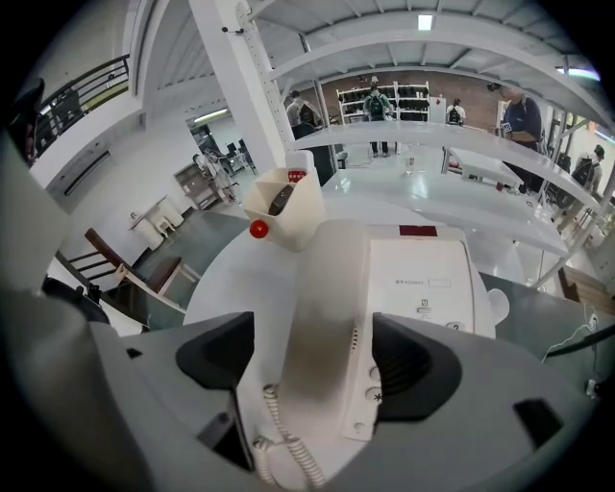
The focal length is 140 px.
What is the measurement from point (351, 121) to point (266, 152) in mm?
5842

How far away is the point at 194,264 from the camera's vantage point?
61.48 inches

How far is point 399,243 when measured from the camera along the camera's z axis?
0.133 m

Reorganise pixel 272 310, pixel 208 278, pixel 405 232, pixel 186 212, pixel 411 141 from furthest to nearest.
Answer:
pixel 186 212 > pixel 411 141 > pixel 208 278 > pixel 272 310 > pixel 405 232

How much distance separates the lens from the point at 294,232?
211 mm

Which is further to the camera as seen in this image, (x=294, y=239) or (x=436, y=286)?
(x=294, y=239)

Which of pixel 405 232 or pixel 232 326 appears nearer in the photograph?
pixel 232 326

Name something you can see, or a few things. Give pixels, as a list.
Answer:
- coiled cord [286, 436]

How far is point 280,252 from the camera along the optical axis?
0.255 meters

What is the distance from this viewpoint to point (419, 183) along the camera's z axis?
2.757 ft

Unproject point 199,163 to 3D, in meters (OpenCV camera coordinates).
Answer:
(-2.432, -1.779, 2.507)

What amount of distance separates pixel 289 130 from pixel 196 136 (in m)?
4.900

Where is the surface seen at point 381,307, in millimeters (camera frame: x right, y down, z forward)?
(59, 53, 107)

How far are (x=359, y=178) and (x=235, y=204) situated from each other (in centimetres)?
297.9

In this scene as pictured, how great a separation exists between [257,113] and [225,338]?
3.139 ft

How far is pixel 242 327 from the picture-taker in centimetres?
7.1

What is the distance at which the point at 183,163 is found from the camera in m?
2.704

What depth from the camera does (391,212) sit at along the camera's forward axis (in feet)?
0.830
